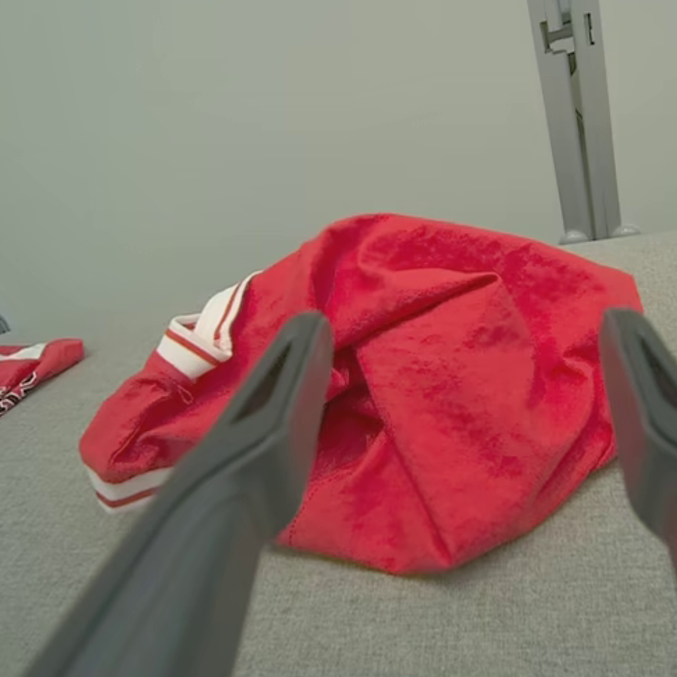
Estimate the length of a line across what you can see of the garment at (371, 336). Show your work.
Actual size ~ 16.8 cm
Endpoints: (322, 553), (399, 217)
Size in pixels = sqrt((399 - 322)**2 + (553 - 217)**2) = 345 px
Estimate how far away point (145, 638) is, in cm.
6.0
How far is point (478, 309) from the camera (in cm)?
31.3
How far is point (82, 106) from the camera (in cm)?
94.6
